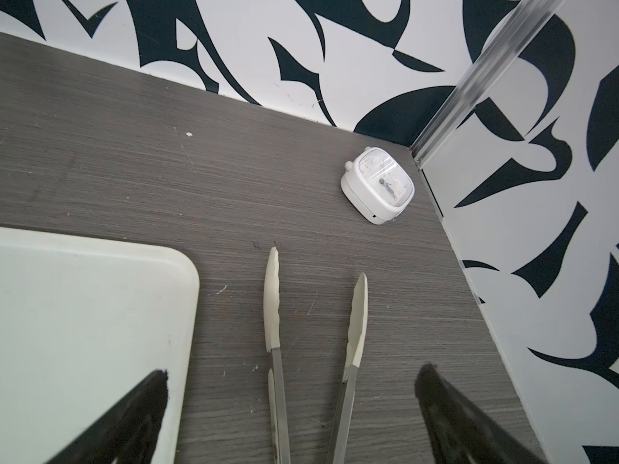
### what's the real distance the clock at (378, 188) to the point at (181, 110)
290 millimeters

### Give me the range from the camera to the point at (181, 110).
357 millimeters

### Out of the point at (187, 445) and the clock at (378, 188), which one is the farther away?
The clock at (378, 188)

